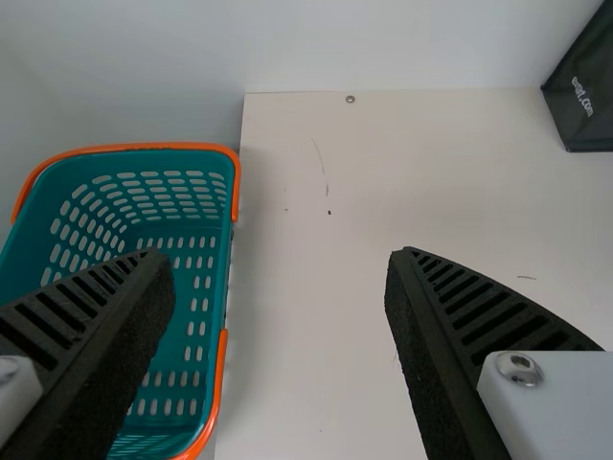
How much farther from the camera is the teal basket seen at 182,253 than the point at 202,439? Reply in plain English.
With the point at 202,439 set to zero depth, the teal basket seen at 182,253 sits at 26.3 centimetres.
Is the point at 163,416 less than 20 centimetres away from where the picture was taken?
no
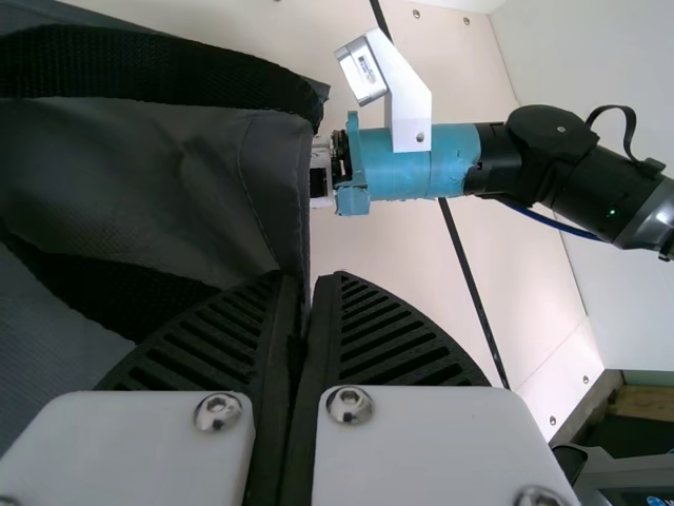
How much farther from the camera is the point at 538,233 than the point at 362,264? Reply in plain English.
With the point at 362,264 set to zero depth, the point at 538,233 sits at 24.4 centimetres.
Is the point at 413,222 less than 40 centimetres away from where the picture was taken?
no
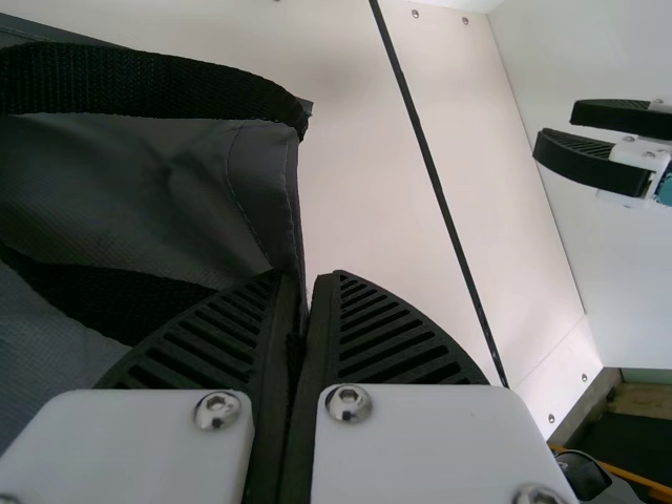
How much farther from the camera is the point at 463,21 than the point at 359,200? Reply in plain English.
With the point at 359,200 set to zero depth, the point at 463,21 sits at 21.6 centimetres.
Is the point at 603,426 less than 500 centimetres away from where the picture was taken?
yes
